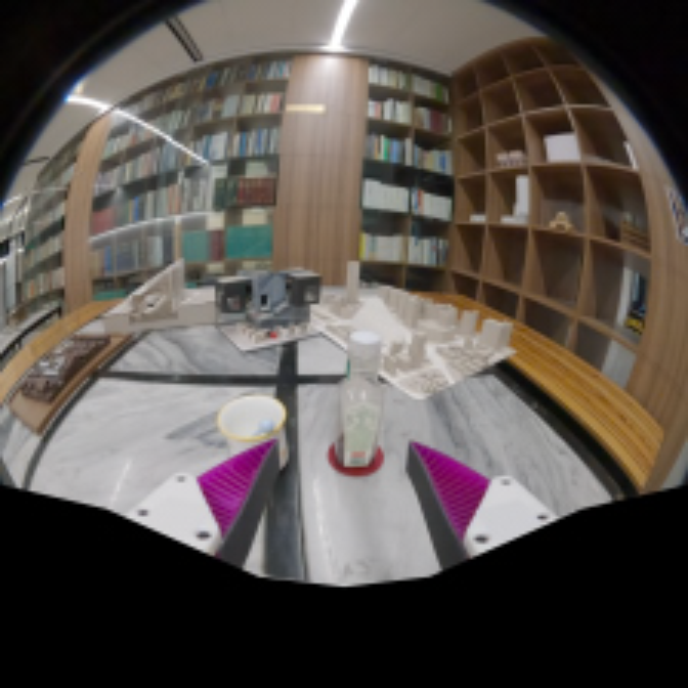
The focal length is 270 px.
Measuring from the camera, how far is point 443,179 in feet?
7.88

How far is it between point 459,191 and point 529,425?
99.38 inches

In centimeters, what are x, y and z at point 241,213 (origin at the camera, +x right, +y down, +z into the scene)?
(-94.0, -118.1, 211.3)

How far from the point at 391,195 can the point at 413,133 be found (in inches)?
29.72

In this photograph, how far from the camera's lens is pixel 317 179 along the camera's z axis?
2.03 meters

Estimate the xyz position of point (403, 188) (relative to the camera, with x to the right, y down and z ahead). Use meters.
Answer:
(0.559, -1.453, 2.189)

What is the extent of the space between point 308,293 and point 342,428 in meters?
0.55

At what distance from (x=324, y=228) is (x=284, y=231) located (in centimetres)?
35.2

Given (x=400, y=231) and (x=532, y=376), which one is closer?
(x=532, y=376)

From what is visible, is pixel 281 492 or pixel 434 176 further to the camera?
pixel 434 176

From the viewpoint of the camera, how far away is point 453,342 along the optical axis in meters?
0.88

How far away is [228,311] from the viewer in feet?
2.62

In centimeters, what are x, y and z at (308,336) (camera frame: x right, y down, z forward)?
(-11.8, -2.3, 88.4)

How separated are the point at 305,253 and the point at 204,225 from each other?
3.276ft

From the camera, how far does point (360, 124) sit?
6.081ft

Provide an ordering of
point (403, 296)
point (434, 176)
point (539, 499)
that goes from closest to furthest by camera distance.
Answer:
point (539, 499) < point (403, 296) < point (434, 176)

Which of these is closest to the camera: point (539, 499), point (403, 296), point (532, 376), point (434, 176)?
point (539, 499)

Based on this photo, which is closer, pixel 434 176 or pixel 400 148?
pixel 400 148

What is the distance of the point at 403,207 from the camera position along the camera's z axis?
89.14 inches

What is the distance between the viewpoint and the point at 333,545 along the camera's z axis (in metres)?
0.26

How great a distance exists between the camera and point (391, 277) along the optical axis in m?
2.88

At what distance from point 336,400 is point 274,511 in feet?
0.94

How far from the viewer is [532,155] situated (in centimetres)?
114.6
